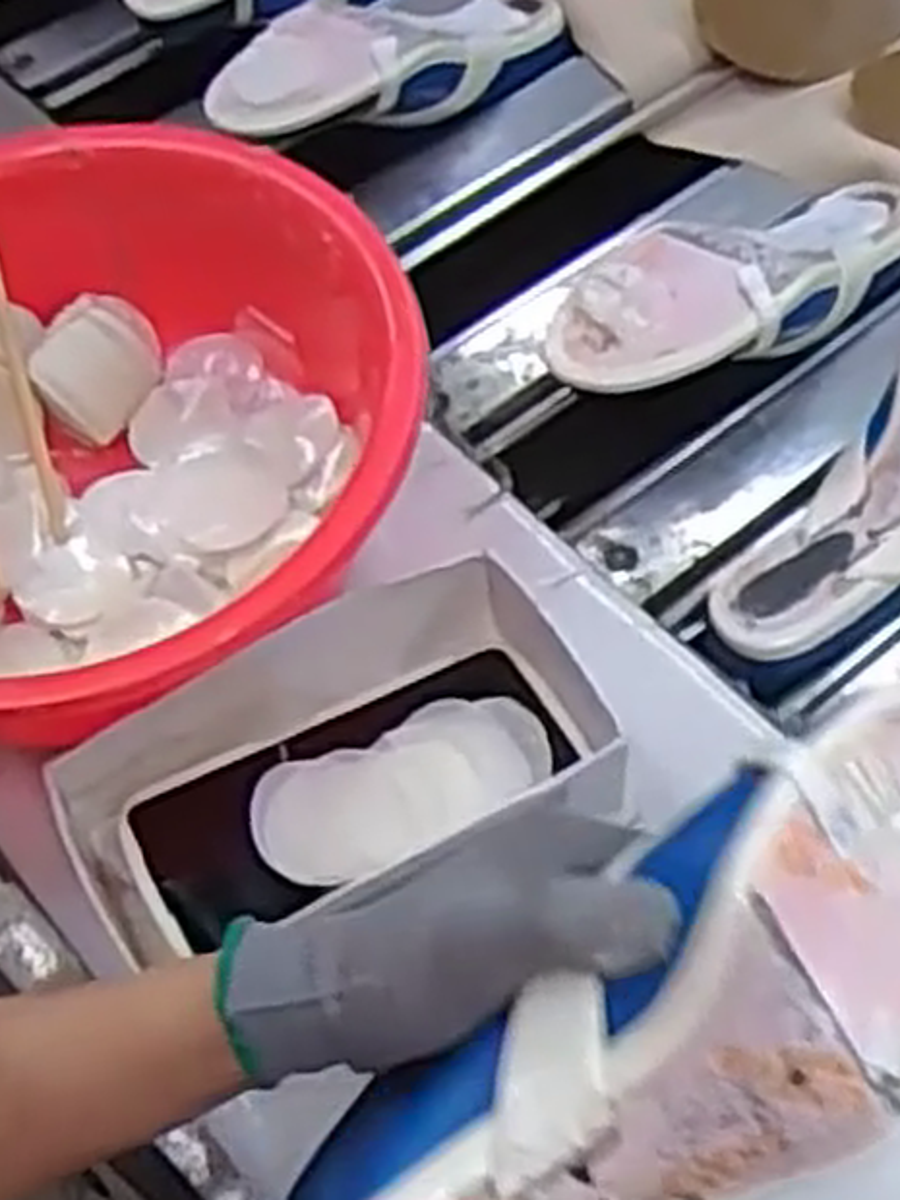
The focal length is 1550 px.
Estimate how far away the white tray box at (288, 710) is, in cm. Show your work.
Edges: (63, 840), (583, 672)
Actual size ≈ 20.3 cm
Size in the image = √((583 − 63)² + (840 − 672)²) = 546 px
Distance from the camera = focal length × actual size / size in the image = 1550 × 20.3 / 546 = 57.6 cm
